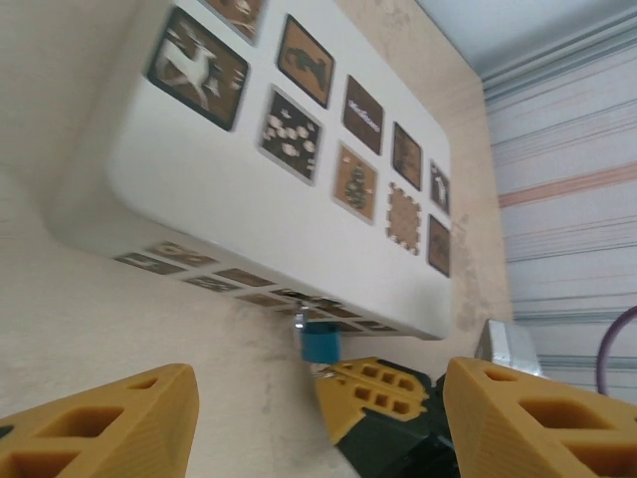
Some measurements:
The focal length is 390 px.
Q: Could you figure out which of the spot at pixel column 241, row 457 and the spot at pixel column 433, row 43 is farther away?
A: the spot at pixel column 433, row 43
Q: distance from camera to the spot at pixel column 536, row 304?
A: 67.9 centimetres
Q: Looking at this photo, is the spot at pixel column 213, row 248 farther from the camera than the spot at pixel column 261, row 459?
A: no
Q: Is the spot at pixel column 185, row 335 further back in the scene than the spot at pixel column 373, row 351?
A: no
